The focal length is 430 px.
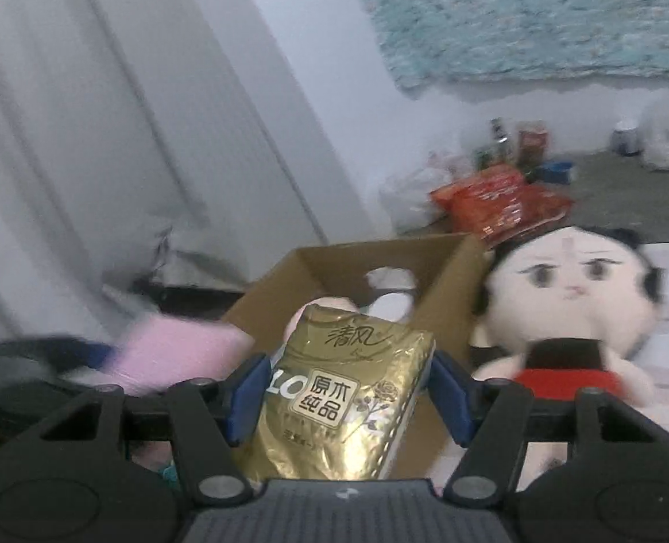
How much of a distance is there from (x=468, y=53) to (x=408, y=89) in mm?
330

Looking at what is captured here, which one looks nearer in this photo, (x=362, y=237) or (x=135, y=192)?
(x=135, y=192)

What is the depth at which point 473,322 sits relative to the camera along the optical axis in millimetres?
379

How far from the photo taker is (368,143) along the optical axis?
61.43 inches

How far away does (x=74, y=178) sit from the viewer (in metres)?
1.239

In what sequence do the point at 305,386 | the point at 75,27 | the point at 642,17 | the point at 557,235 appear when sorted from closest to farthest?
the point at 305,386, the point at 557,235, the point at 642,17, the point at 75,27

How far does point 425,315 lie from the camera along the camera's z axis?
13.90 inches

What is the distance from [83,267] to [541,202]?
4.934ft

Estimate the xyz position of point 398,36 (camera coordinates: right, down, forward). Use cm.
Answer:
(25.7, -95.9, 157.2)

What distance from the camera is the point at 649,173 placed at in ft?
3.768

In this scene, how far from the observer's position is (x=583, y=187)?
128.1 centimetres

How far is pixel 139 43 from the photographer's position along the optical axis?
4.149 ft

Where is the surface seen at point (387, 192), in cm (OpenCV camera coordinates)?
(19.4, -29.1, 156.0)

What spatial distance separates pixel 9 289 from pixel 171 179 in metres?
0.719

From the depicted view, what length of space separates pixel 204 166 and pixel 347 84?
0.596m

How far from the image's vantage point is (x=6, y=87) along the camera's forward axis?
1025 mm

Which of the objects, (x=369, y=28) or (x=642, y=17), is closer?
(x=642, y=17)

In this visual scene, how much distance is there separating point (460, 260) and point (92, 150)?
4.428 ft

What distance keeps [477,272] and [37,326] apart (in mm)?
1164

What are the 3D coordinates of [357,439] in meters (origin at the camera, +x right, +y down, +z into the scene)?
(0.006, 0.048, 0.117)

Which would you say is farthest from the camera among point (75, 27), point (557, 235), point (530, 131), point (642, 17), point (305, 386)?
point (530, 131)

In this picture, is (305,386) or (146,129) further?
(146,129)

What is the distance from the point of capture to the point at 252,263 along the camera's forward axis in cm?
159.7
